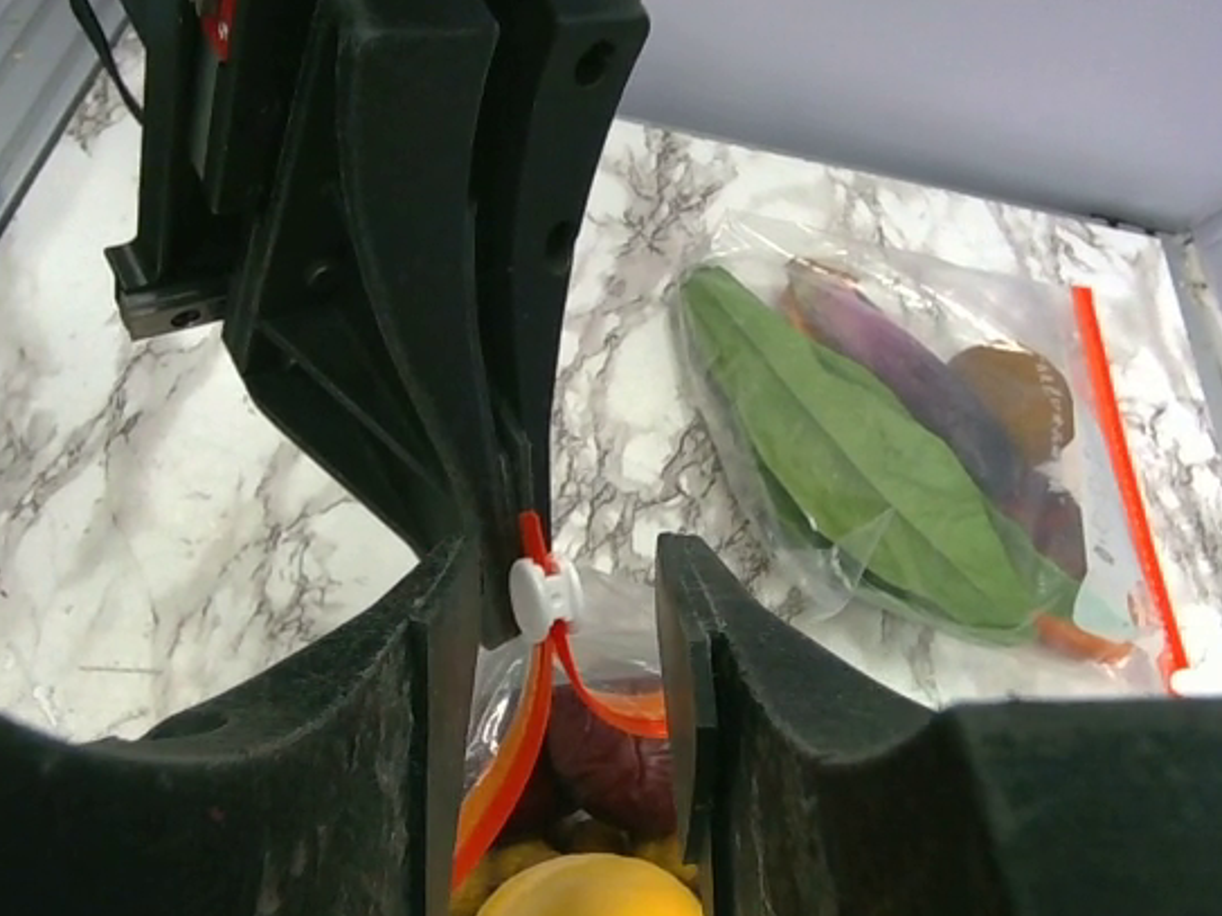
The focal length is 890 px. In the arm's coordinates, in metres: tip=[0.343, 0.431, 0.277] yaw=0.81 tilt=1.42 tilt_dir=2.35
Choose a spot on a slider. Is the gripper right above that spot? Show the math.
Slider: at (541, 599)
Going straight down, the gripper lands at: (550, 593)
Offset right in the image ≈ -0.001 m
Offset up in the image ≈ -0.001 m
Image right, in the arm's axes = (cos(yaw), sin(yaw)) = (cos(0.81), sin(0.81)) = (0.689, 0.724)
Image up, in the arm's axes = (-sin(yaw), cos(yaw)) = (-0.724, 0.689)
Move = offset right × image right + offset up × image up = -0.001 × (0.689, 0.724) + (-0.001) × (-0.724, 0.689) = (0.000, -0.001) m
Goal = tip + move = (0.343, 0.431) + (0.000, -0.001) = (0.343, 0.430) m
Length of the move = √(0.000² + (-0.001)²) = 0.001 m
Lined up (within 0.02 m)? 0.001 < 0.02, so yes
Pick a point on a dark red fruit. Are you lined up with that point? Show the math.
Dark red fruit: at (626, 764)
Going straight down, the gripper lands at: (550, 593)
Offset right in the image ≈ 0.055 m
Offset up in the image ≈ 0.004 m
Image right, in the arm's axes = (cos(yaw), sin(yaw)) = (cos(0.81), sin(0.81)) = (0.689, 0.724)
Image up, in the arm's axes = (-sin(yaw), cos(yaw)) = (-0.724, 0.689)
Move = offset right × image right + offset up × image up = 0.055 × (0.689, 0.724) + 0.004 × (-0.724, 0.689) = (0.035, 0.043) m
Goal = tip + move = (0.343, 0.431) + (0.035, 0.043) = (0.378, 0.474) m
Length of the move = √(0.035² + 0.043²) = 0.055 m
Lined up (within 0.02 m)? 0.055 ≥ 0.02, so no
